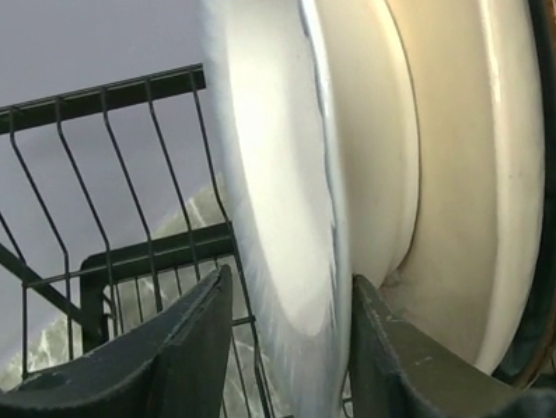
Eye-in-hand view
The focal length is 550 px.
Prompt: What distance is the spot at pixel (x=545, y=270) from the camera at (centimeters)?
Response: 12

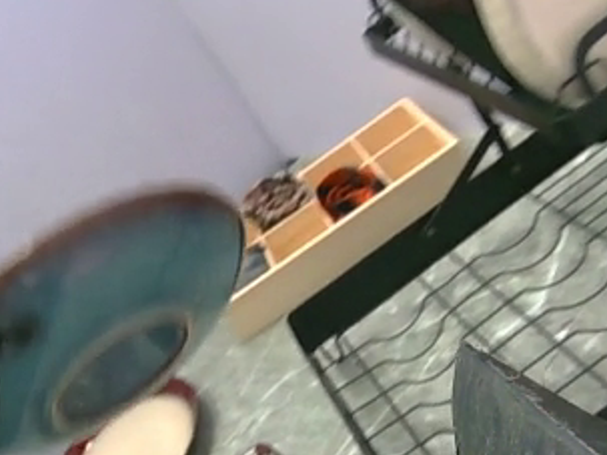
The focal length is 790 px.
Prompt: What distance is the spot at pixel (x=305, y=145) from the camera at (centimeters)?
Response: 115

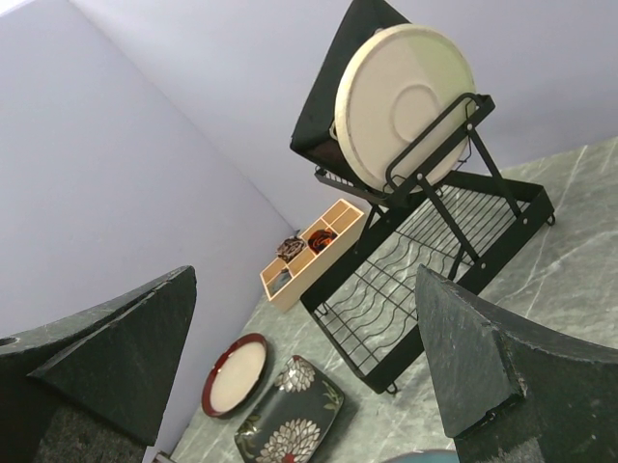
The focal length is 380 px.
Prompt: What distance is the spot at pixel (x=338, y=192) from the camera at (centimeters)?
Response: 105

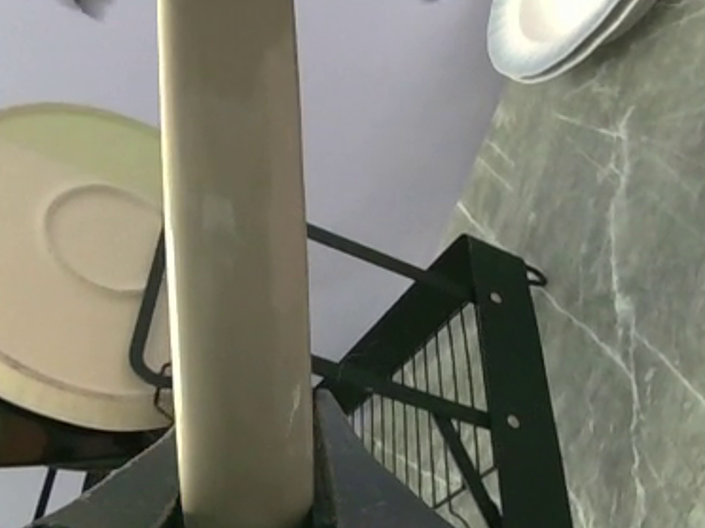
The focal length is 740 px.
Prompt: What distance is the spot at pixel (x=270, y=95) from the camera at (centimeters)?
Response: 8

